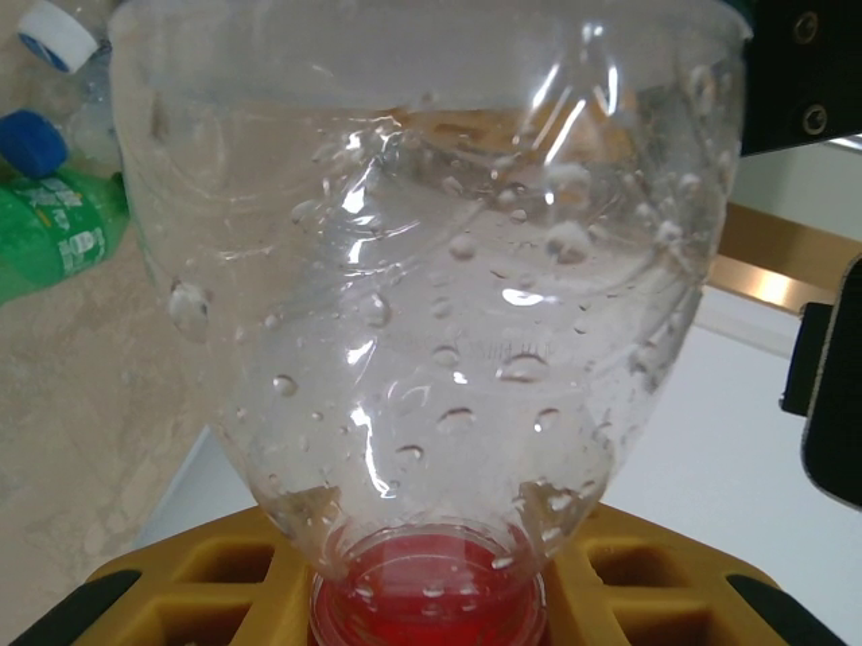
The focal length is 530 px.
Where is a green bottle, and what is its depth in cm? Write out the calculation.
Position in the image: (63, 221)
Endpoints: (64, 171), (64, 277)
Apparent size = 277 - 171 = 106 px
True size ≈ 6.1 cm
Distance from the camera = focal length · true size / apparent size = 530 · 6.1 / 106 = 30.5 cm
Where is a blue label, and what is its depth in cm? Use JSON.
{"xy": [31, 43], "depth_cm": 27.2}
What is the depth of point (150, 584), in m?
0.061
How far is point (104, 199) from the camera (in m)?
0.319
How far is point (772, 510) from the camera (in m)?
0.609
